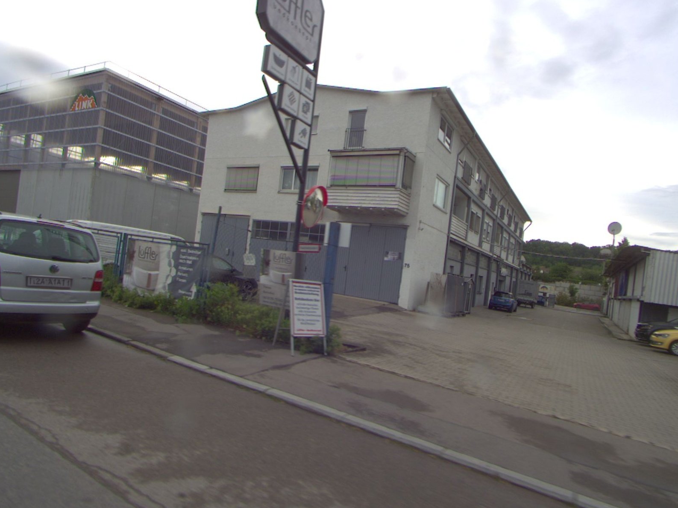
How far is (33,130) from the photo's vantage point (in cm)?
3450

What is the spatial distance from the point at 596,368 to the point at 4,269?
1181 centimetres

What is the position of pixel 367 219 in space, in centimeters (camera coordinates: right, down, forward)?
(135, -156, 2009)

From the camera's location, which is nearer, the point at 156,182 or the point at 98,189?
the point at 98,189

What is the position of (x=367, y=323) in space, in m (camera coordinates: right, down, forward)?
(0.89, 2.10, 13.22)

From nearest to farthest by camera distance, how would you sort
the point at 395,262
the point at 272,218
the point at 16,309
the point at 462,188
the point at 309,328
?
the point at 16,309 < the point at 309,328 < the point at 395,262 < the point at 272,218 < the point at 462,188

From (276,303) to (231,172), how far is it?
736 inches

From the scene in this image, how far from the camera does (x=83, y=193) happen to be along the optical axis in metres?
30.2

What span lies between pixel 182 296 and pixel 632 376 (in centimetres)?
1029

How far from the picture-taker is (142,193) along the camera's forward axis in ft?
108

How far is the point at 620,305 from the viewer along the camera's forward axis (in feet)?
112

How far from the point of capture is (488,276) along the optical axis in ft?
114

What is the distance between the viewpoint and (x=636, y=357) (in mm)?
13781

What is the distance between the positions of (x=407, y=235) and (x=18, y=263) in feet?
50.7

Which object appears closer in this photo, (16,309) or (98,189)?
(16,309)

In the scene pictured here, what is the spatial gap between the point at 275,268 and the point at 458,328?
32.0 ft

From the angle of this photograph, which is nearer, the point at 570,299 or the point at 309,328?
the point at 309,328

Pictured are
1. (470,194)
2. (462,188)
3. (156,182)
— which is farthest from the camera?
(156,182)

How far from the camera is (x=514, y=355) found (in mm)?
10408

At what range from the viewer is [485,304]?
3480 cm

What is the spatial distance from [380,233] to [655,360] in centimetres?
1118

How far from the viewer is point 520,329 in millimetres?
18614

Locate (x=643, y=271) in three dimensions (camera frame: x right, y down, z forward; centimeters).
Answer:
(1709, 96, 2358)
